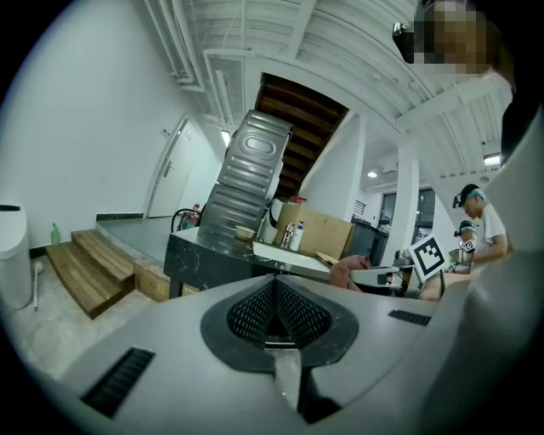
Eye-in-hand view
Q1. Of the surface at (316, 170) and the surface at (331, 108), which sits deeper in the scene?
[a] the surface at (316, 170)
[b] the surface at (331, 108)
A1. a

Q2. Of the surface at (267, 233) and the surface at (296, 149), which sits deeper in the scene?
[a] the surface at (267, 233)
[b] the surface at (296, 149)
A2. b

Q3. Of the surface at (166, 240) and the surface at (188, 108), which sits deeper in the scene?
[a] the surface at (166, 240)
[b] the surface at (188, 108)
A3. b

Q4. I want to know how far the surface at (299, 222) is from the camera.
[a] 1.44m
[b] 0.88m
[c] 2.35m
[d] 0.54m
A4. b

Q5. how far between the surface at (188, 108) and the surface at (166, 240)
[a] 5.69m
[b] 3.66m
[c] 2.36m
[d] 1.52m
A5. c

